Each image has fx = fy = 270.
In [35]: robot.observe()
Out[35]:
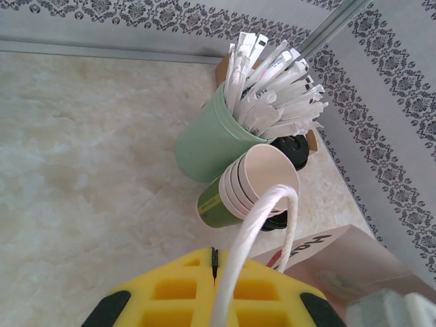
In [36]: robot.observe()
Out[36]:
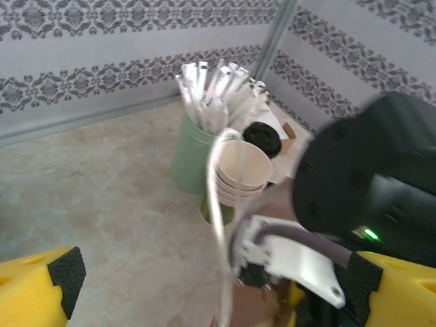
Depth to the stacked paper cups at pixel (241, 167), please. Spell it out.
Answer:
Forty-four centimetres
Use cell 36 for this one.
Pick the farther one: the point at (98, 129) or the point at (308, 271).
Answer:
The point at (98, 129)
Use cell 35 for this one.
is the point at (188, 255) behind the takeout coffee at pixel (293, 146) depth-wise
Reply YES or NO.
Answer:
NO
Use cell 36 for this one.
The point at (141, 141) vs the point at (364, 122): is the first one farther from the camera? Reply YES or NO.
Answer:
YES
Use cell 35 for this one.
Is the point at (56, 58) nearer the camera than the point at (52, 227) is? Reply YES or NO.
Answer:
NO
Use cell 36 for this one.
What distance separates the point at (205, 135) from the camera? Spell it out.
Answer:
Forty-two centimetres
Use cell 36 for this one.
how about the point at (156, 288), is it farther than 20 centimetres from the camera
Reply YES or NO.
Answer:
YES
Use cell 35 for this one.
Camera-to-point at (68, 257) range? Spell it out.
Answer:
Thirty-two centimetres
